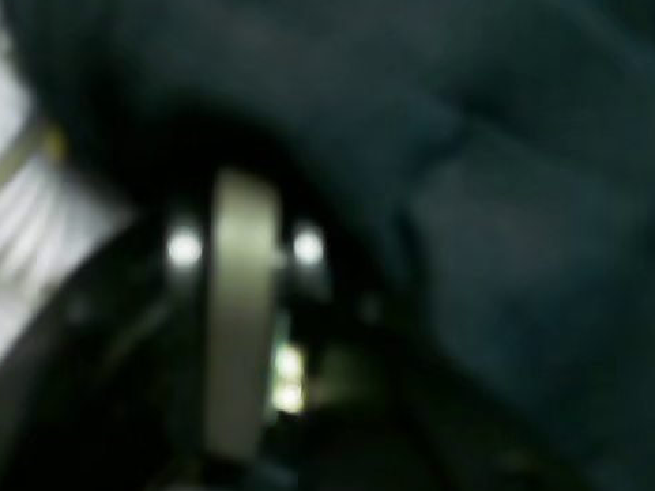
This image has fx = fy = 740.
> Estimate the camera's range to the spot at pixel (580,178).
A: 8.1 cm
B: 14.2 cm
B
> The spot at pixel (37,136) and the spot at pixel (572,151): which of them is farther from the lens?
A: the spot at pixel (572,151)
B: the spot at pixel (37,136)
A
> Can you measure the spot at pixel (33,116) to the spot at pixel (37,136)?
0.3 cm
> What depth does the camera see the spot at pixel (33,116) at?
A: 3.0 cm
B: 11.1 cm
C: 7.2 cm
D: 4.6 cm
B
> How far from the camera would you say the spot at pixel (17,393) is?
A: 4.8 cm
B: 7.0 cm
B
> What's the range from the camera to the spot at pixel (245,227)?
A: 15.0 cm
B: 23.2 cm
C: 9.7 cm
C
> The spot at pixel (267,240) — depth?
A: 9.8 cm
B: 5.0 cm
A
